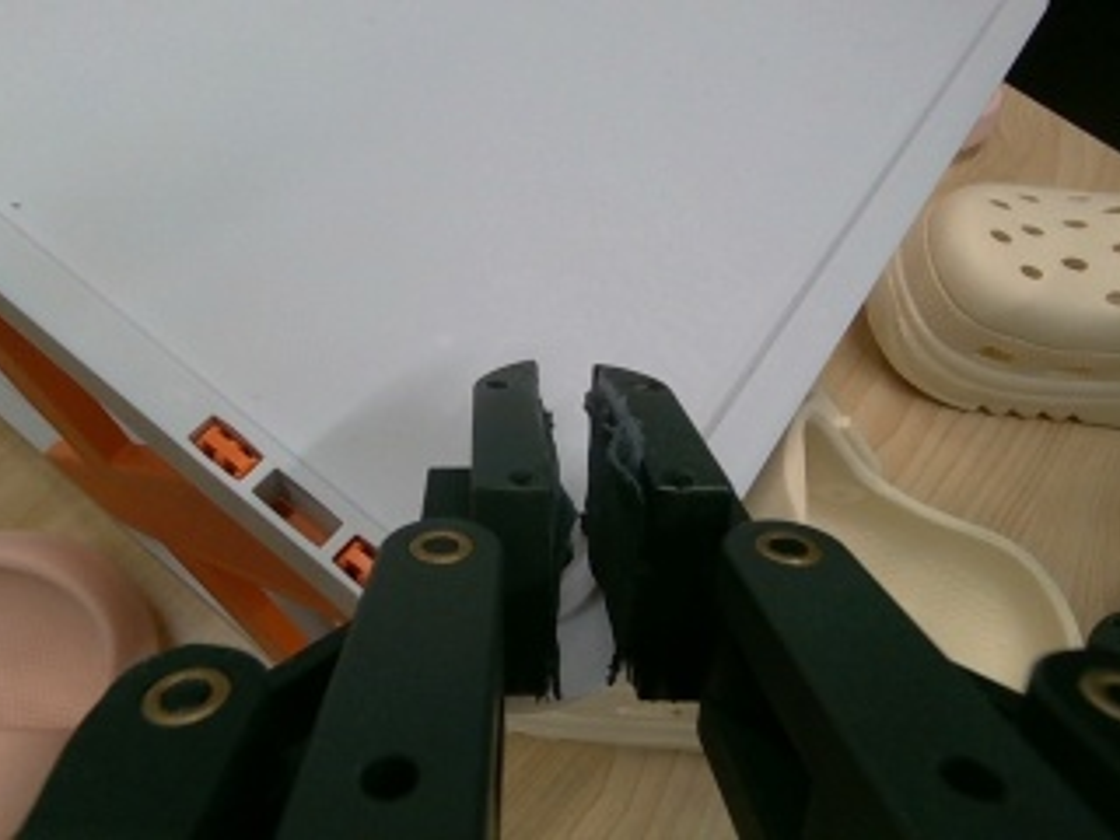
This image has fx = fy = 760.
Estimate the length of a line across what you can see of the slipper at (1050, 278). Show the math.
Physical size ≈ 10.2 cm
Endpoints: (1050, 190), (1050, 418)
Apparent size = 418 - 190 = 228 px
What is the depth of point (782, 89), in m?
0.163
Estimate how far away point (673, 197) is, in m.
0.135
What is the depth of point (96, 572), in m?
0.225
